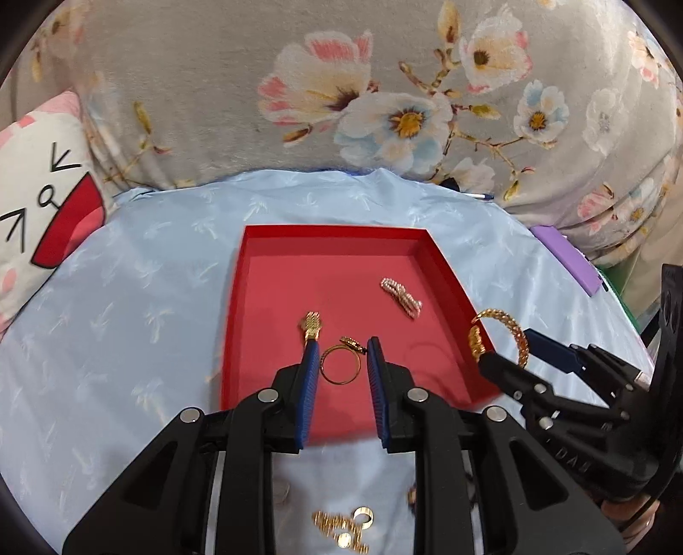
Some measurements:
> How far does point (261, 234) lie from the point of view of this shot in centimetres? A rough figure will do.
31 centimeters
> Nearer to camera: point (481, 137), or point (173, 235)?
point (173, 235)
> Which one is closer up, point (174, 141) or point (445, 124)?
point (174, 141)
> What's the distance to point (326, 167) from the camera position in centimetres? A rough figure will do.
48 centimeters
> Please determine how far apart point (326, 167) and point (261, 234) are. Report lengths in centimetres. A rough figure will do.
24 centimeters
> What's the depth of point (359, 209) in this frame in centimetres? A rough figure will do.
41 centimeters
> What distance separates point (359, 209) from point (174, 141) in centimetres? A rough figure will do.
36 centimeters
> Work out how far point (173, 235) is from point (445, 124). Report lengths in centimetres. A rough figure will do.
50 centimeters
